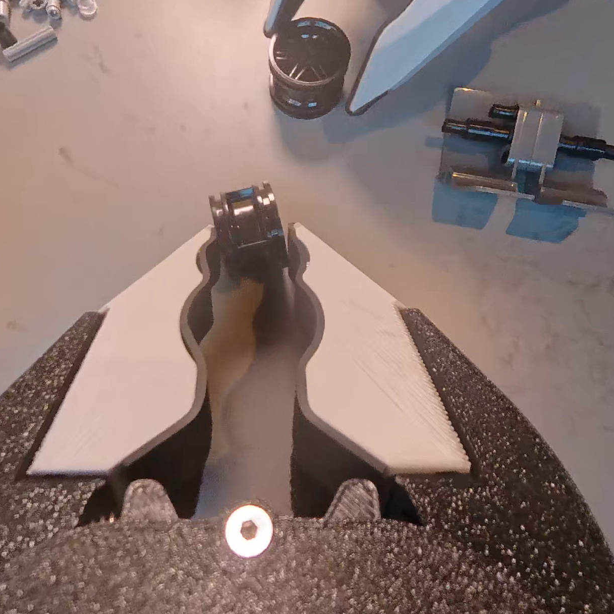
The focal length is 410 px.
I'd like the distance from the camera to the black wheel hub seen at x=247, y=220. A rough figure will do.
Answer:
about 13cm
What's the spatial distance between the small grey axle assembly seen at x=527, y=156 and the grey counter seen at x=39, y=182? A rough figure will do.
Answer:
about 19cm
Can you tell how far the surface at x=467, y=113 is from the camera? A rough figure will do.
Answer:
about 16cm
camera to the grey counter seen at x=39, y=182 distance pls
A rough figure will do.
Answer:
about 15cm
Let me know the depth of the small grey axle assembly seen at x=527, y=156. A rough figure will do.
Answer:
about 15cm
camera distance: the surface at x=305, y=377 less than the surface at x=102, y=277? True or false?
Answer:
true
Please tell me the depth of the surface at x=341, y=480 as seen from the camera. A rough figure will do.
Answer:
about 8cm
Between the surface at x=587, y=36 and the surface at x=527, y=367, which is at greater depth?
Answer:
the surface at x=587, y=36
